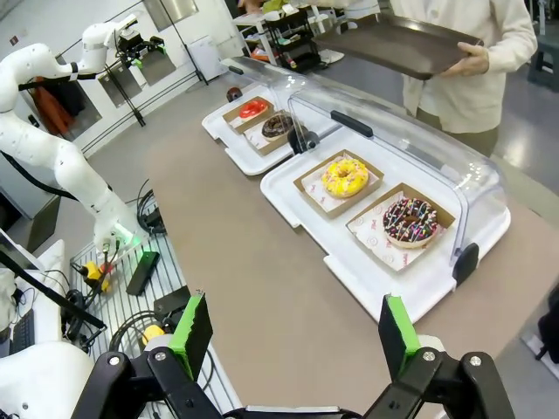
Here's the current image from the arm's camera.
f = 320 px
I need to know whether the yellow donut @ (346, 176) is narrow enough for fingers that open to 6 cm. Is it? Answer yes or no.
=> No.
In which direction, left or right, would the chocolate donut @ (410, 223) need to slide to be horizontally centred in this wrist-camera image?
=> Left.
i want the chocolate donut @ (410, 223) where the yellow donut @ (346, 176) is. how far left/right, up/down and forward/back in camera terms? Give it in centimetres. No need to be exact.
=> Left: 8 cm, then up: 9 cm, then forward: 13 cm.
